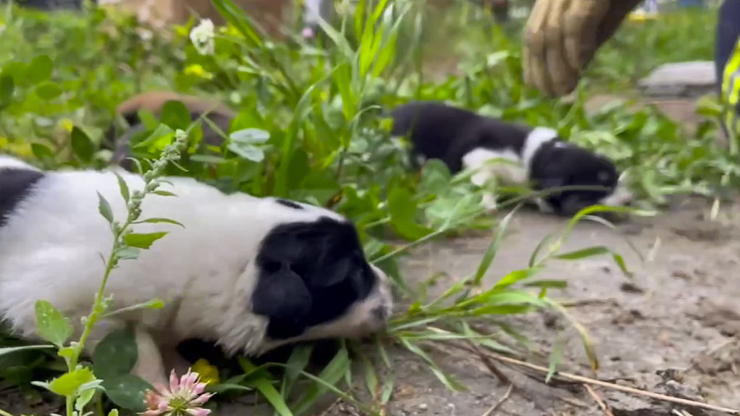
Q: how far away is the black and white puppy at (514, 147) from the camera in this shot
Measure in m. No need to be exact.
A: 0.90
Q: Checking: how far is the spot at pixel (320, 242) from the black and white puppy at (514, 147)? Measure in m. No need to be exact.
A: 0.38
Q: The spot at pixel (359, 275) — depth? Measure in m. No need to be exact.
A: 0.57
